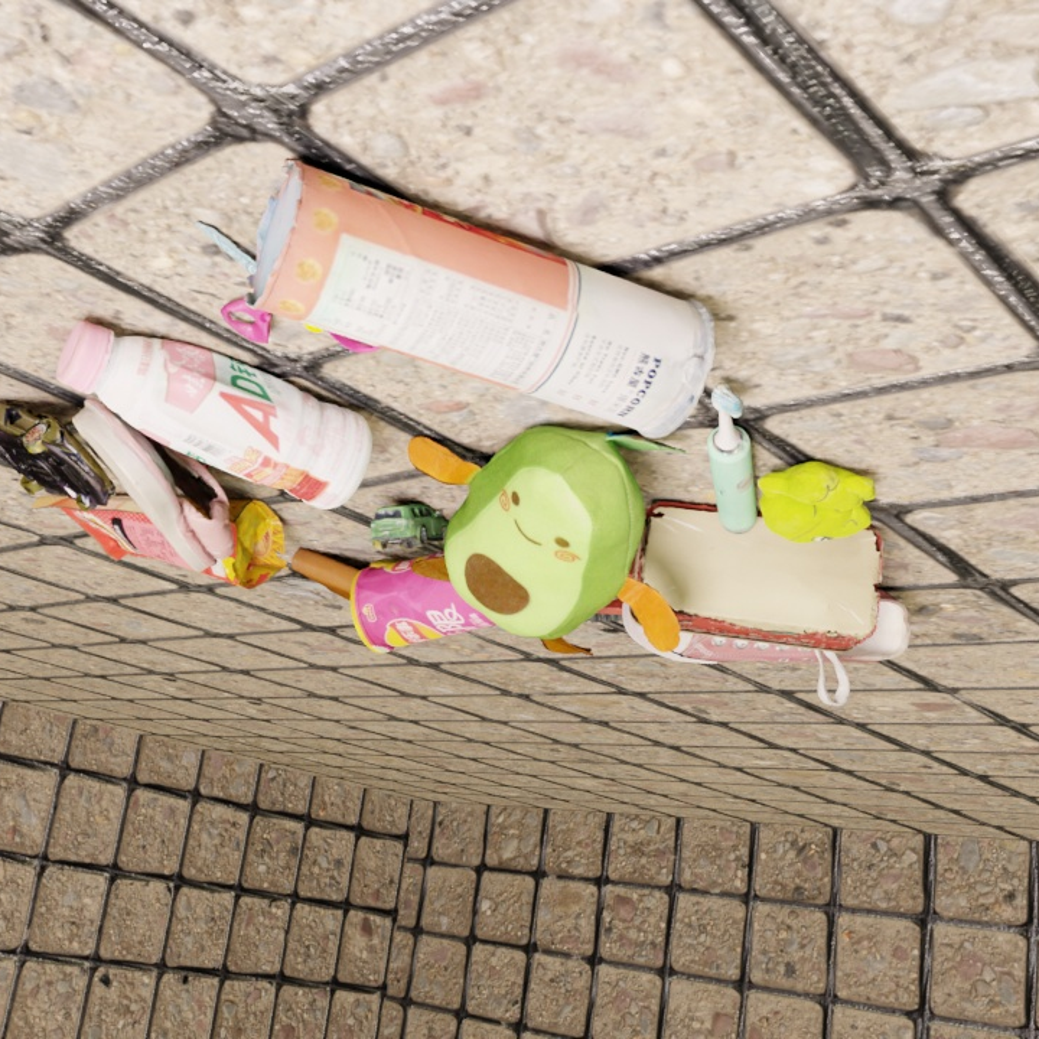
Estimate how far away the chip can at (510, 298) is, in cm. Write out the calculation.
Edges: (261, 229), (706, 387)
Real size across the view ≈ 22.2 cm
Size in the image = √((706 - 261)² + (387 - 229)²) = 472 px
Focal length ≈ 1320 px
Distance from the camera = focal length × real size / size in the image = 1320 × 22.2 / 472 = 62.1 cm
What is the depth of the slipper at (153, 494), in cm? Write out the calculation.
Edges: (89, 396), (228, 556)
Real size across the view ≈ 15.1 cm
Size in the image = √((228 - 89)² + (556 - 396)²) = 212 px
Distance from the camera = focal length × real size / size in the image = 1320 × 15.1 / 212 = 94.0 cm
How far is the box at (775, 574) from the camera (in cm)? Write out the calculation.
Edges: (638, 561), (881, 595)
Real size across the view ≈ 17.6 cm
Size in the image = √((881 - 638)² + (595 - 561)²) = 245 px
Distance from the camera = focal length × real size / size in the image = 1320 × 17.6 / 245 = 94.8 cm
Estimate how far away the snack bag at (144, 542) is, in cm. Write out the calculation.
Edges: (34, 506), (274, 511)
Real size across the view ≈ 21.0 cm
Size in the image = √((274 - 34)² + (511 - 506)²) = 240 px
Distance from the camera = focal length × real size / size in the image = 1320 × 21.0 / 240 = 115.5 cm
